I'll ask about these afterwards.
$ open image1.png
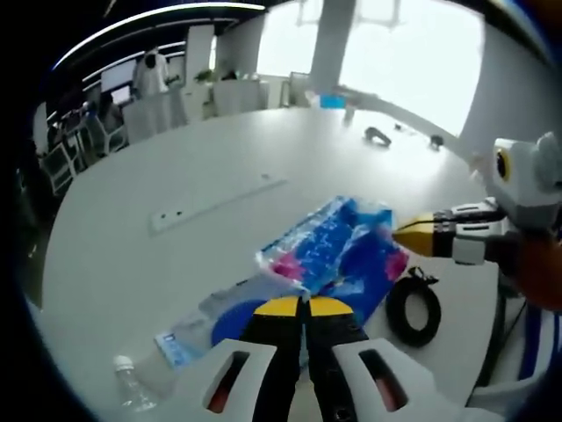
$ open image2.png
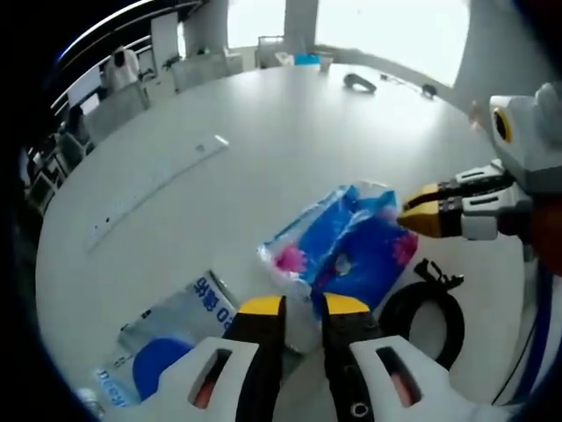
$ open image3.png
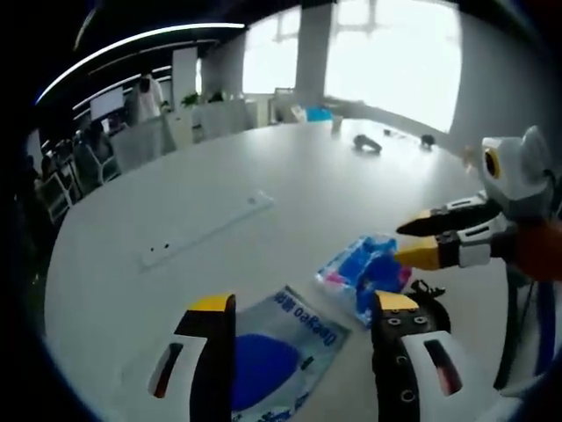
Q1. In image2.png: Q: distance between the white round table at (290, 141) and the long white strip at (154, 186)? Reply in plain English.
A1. The 3D distance between the white round table at (290, 141) and the long white strip at (154, 186) comes to 22.4 cm.

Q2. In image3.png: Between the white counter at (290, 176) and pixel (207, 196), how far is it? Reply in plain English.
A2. As the crow flies, pixel (207, 196) to the white counter at (290, 176) is 21.7 cm.

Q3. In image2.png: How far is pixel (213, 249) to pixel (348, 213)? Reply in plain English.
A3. From pixel (213, 249) to pixel (348, 213) it is 13.9 cm.

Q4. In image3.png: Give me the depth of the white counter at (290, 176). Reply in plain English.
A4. The distance between the lens and the white counter at (290, 176) is 48.5 cm.

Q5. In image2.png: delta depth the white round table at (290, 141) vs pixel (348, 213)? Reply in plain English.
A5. The extra depth of the white round table at (290, 141) over pixel (348, 213) is 9.0 cm.

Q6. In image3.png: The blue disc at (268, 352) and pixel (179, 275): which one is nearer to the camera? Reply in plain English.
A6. For the blue disc at (268, 352) versus pixel (179, 275), closer to the camera is the blue disc at (268, 352).

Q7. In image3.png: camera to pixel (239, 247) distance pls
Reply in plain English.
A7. From where the picture was taken, pixel (239, 247) is about 28.8 cm away.

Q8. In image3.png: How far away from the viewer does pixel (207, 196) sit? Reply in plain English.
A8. Pixel (207, 196) is at a depth of 39.3 cm.

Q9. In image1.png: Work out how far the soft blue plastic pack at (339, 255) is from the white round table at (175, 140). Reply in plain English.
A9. The direct distance between the soft blue plastic pack at (339, 255) and the white round table at (175, 140) works out to 68.0 cm.

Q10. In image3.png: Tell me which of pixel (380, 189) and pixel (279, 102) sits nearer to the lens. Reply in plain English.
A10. The nearer to the camera, of pixel (380, 189) and pixel (279, 102), is pixel (380, 189).

